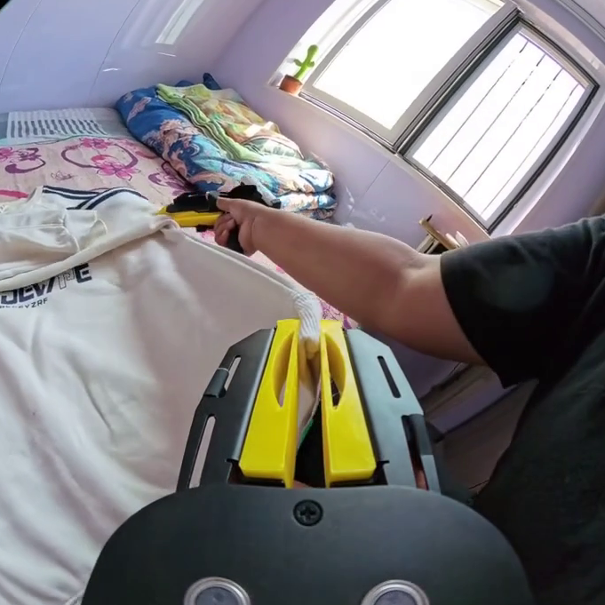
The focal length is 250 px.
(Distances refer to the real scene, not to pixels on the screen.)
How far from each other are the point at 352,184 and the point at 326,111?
1.381ft

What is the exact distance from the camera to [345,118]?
42.87 inches

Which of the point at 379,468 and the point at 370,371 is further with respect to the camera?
the point at 370,371

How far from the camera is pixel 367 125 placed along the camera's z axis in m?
1.073

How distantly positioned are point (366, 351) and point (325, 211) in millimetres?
1118

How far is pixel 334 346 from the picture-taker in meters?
0.103

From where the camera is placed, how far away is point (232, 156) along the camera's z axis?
2.414ft

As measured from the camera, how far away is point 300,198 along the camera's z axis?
34.96 inches

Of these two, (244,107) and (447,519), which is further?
(244,107)

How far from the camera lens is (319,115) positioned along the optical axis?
1.078 meters

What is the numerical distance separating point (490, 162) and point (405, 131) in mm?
541

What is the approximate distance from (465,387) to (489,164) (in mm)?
1216

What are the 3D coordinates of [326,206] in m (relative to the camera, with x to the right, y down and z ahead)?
(0.106, -0.437, 1.090)

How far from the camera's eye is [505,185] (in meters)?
1.036

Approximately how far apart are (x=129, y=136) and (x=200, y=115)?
0.312 meters

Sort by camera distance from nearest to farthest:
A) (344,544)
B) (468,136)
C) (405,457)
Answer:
(344,544) → (405,457) → (468,136)

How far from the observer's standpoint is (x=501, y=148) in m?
0.978

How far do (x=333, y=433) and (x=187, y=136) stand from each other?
97.4 centimetres

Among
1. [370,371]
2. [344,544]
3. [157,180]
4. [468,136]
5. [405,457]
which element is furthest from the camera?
[468,136]

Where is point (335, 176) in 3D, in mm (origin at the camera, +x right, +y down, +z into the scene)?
(156, -623, 1144)

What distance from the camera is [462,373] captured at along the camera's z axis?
3.153 feet

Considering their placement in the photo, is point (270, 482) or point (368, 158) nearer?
point (270, 482)

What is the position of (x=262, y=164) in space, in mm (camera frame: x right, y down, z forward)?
(-140, -473, 786)
